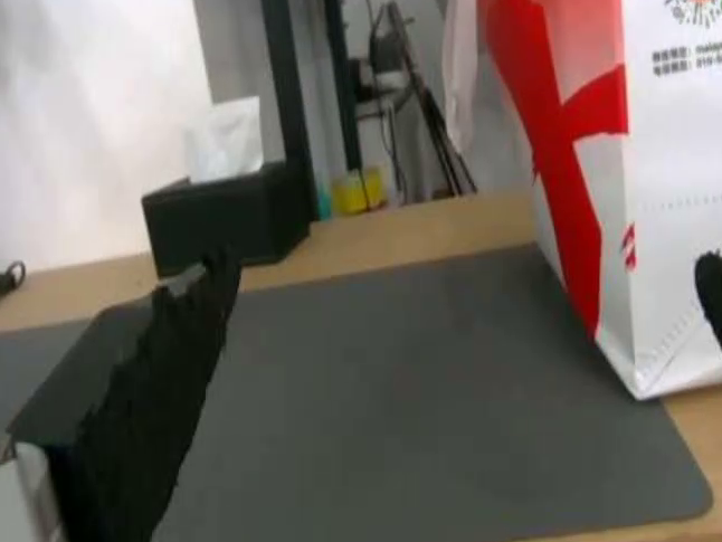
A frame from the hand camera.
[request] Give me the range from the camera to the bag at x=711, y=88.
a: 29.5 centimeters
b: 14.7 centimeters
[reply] a: 29.5 centimeters
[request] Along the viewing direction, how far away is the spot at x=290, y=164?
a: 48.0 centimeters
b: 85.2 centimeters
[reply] b: 85.2 centimeters
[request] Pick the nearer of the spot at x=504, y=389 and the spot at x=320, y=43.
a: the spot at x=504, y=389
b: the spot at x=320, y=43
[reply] a: the spot at x=504, y=389
